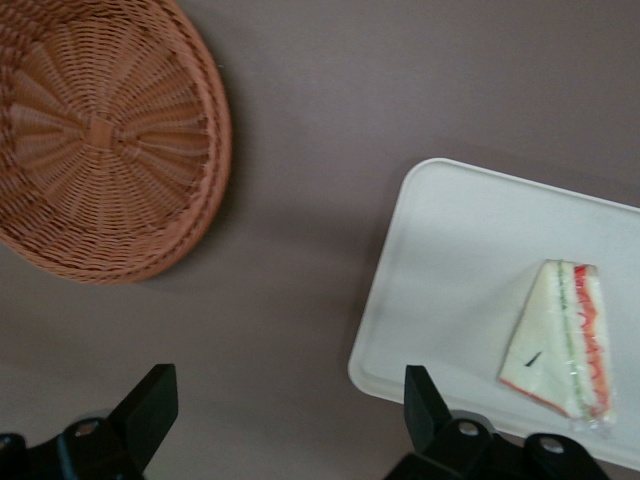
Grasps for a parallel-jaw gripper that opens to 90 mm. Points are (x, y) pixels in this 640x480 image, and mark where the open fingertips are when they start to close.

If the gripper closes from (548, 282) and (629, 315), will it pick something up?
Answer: No

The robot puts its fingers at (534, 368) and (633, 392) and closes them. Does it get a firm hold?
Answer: Yes

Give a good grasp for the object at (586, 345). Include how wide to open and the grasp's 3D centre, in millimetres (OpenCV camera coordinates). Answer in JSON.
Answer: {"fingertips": [[527, 410], [624, 403]], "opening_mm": 78, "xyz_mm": [221, 141, 338]}

